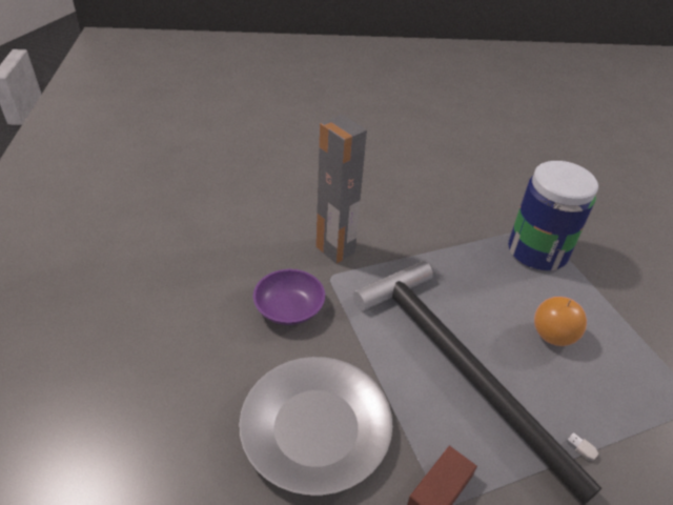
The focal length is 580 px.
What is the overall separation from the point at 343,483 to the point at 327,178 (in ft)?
1.162

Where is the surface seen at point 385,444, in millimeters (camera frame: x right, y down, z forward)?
(50, 195, 583)

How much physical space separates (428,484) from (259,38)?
107.0cm

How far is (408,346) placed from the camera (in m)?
0.695

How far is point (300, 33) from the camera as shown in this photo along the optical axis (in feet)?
4.379

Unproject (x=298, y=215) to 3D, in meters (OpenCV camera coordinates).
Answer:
(-0.057, -0.056, 0.866)

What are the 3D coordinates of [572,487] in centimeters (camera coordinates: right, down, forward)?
(23.1, 23.0, 56.0)

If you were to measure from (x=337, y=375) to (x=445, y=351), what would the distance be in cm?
13.2

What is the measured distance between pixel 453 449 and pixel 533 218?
0.333m

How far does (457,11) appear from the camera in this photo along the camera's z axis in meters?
1.317

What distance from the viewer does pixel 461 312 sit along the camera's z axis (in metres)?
0.738

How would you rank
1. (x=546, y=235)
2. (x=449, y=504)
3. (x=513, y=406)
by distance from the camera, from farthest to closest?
(x=546, y=235)
(x=513, y=406)
(x=449, y=504)

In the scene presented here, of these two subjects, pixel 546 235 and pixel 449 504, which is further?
pixel 546 235

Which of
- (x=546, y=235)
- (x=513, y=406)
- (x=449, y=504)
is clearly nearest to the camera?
(x=449, y=504)

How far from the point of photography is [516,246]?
80.0 centimetres

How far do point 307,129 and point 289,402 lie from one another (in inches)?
22.11

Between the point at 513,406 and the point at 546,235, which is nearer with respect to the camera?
the point at 513,406

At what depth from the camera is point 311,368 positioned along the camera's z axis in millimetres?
650

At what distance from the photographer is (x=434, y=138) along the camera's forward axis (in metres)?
1.040

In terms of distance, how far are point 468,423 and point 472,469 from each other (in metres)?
0.069

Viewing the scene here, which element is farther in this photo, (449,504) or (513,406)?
(513,406)

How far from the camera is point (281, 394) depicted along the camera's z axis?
0.631 metres

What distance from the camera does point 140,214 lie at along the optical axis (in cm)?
85.0
